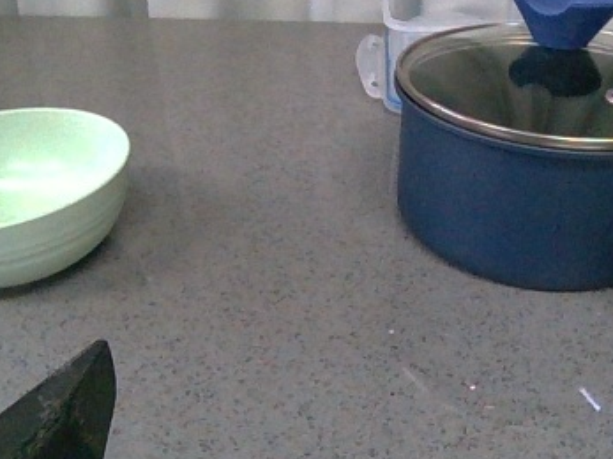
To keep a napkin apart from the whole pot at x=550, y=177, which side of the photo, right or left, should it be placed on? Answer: Left.
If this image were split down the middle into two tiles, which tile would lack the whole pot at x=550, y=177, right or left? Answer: Left.
